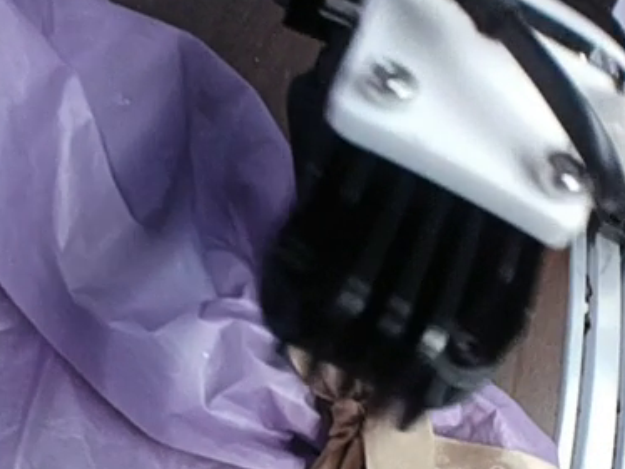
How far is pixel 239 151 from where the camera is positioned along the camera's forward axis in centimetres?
19.2

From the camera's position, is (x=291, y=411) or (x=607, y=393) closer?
(x=291, y=411)

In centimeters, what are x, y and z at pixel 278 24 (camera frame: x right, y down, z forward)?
(-2.2, -14.2, 36.2)

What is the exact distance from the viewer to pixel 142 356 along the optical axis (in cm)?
13.9

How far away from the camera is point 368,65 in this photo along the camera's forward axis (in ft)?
0.257

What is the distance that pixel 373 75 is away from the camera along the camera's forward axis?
0.078 metres

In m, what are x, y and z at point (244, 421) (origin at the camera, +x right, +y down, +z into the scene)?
(-0.019, 0.054, 0.155)

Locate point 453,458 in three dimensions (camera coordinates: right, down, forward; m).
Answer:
(0.047, 0.072, 0.170)

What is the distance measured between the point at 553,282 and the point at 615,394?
75mm

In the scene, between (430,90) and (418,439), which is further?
(418,439)

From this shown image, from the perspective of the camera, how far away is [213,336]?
15.7cm

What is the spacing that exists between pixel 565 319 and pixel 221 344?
22.1 centimetres

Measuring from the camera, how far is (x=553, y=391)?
0.269m

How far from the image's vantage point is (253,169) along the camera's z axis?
0.192 meters

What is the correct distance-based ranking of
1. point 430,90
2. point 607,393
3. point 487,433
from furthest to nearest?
point 607,393
point 487,433
point 430,90

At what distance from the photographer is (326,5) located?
12.7cm

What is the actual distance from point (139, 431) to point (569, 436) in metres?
0.222

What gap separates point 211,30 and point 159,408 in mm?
269

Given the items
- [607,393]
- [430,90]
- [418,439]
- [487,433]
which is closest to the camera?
[430,90]

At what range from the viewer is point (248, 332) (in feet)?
0.533

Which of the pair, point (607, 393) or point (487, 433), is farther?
point (607, 393)

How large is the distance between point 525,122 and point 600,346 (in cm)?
26.7

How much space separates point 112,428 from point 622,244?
1.107ft
